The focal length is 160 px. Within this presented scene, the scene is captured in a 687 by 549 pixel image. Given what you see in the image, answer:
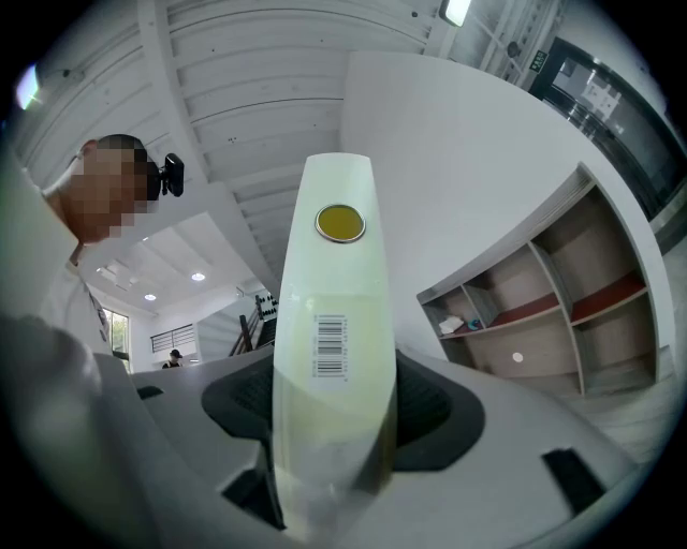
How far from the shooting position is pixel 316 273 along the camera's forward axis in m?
0.10

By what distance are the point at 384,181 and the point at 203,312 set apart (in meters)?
7.75

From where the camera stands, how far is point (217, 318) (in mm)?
3083

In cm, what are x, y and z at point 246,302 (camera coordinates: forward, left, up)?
(578.3, 381.7, -124.1)

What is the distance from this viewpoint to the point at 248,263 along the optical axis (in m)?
2.15

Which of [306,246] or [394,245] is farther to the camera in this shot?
[394,245]

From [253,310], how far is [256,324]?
103.9 cm

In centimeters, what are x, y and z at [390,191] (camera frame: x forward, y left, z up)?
(98.8, -31.3, 53.4)

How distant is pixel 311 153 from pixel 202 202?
1.14 metres

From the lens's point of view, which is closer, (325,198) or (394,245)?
(325,198)

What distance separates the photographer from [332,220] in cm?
10.7

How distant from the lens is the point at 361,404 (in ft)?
0.23

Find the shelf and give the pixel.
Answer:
(539,303)

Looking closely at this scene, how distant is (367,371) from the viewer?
75 mm

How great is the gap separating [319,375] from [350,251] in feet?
0.24

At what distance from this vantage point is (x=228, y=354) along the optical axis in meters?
2.89

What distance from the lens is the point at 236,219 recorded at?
5.055ft

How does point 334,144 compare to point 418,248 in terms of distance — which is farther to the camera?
point 334,144
